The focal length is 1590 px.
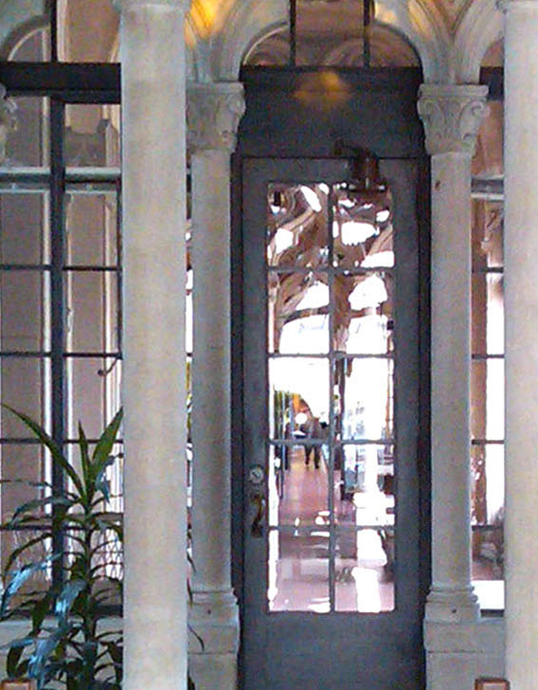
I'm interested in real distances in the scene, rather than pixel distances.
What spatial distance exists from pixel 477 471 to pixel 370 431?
1706 millimetres

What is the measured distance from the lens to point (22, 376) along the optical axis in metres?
8.76

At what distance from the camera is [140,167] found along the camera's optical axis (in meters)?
3.94

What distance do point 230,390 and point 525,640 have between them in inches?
113

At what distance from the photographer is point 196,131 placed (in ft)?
21.0

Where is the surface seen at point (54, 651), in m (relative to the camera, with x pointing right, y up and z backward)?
(-0.58, -0.83, -4.34)

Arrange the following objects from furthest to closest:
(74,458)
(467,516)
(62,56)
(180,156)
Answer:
(62,56)
(74,458)
(467,516)
(180,156)

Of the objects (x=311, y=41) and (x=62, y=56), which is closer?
(x=311, y=41)

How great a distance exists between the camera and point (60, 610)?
4741 millimetres

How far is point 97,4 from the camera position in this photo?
10157 millimetres

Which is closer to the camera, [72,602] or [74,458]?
[72,602]

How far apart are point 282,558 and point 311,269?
120 cm

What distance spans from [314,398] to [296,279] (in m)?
0.50

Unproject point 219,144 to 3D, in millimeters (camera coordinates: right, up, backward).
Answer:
(-198, 804, -6400)

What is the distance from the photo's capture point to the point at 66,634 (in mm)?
4309

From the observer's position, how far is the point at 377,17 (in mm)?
6463

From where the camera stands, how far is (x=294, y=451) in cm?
656

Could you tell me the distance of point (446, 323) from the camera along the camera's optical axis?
643cm

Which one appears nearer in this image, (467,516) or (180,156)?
(180,156)

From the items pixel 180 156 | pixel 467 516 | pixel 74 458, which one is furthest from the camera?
pixel 74 458

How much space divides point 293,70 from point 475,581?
2.96m

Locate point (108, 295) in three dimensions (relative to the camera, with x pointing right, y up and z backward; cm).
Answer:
(-86, 27, -867)

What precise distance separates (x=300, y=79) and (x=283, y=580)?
208 cm
